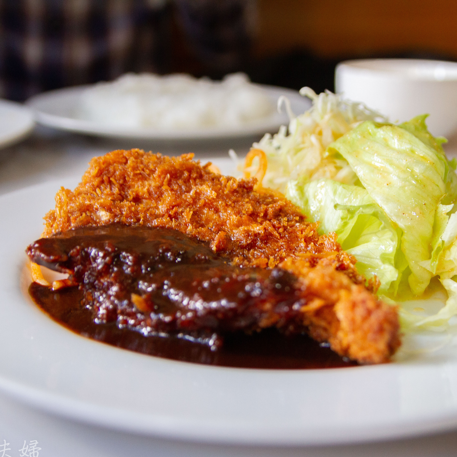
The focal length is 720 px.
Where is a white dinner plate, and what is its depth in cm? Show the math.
Pixel: (70, 118)
Endpoints: (36, 116), (306, 110)
Span in the image = sqrt((306 - 36)^2 + (116 - 110)^2) = 270 px
Actual span: about 19.8 cm
Depth = focal length * actual span / span in the image = 720 * 19.8 / 270 = 52.8 cm
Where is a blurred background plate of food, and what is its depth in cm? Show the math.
Pixel: (169, 107)
Endpoints: (31, 107), (310, 105)
Span in the image = sqrt((310 - 31)^2 + (107 - 105)^2) = 279 px
Actual span: about 21.4 cm
Depth = focal length * actual span / span in the image = 720 * 21.4 / 279 = 55.2 cm
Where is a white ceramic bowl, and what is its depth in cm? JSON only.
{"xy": [411, 89], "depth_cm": 48.1}
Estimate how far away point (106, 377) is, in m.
0.249
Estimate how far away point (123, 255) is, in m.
0.301
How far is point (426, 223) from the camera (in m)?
0.337
